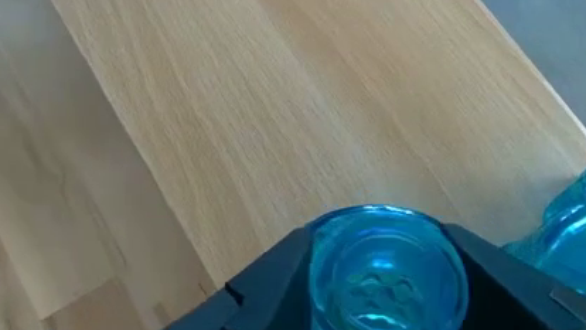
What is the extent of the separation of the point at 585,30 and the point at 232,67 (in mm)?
1570

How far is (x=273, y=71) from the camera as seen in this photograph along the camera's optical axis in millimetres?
228

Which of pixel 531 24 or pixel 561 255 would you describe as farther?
pixel 531 24

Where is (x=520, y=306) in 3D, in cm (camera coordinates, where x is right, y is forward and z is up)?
(3.3, 6.5, -2.1)

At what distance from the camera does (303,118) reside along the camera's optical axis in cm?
22.1

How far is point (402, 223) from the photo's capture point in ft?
0.320

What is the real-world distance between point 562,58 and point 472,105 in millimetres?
1370

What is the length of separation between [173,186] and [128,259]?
0.185 ft

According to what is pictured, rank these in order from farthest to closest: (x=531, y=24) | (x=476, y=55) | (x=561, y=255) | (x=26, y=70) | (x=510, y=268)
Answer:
(x=531, y=24)
(x=26, y=70)
(x=476, y=55)
(x=561, y=255)
(x=510, y=268)

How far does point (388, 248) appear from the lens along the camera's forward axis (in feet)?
0.316

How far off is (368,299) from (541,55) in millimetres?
1498

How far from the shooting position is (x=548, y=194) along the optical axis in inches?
8.56

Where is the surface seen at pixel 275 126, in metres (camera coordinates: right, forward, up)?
(-0.008, 0.218, 0.018)

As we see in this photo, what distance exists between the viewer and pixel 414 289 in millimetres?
93

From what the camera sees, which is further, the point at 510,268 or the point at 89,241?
the point at 89,241

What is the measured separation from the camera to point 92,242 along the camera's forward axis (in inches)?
9.29

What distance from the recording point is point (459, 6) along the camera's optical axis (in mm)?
252

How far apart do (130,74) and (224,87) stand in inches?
1.68

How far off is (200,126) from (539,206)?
167 mm

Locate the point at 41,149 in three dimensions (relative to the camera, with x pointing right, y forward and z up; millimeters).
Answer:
(-129, 250, 8)

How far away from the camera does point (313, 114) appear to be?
222 millimetres

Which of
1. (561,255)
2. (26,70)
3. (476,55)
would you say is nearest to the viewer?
(561,255)

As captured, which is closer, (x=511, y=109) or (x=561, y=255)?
(x=561, y=255)
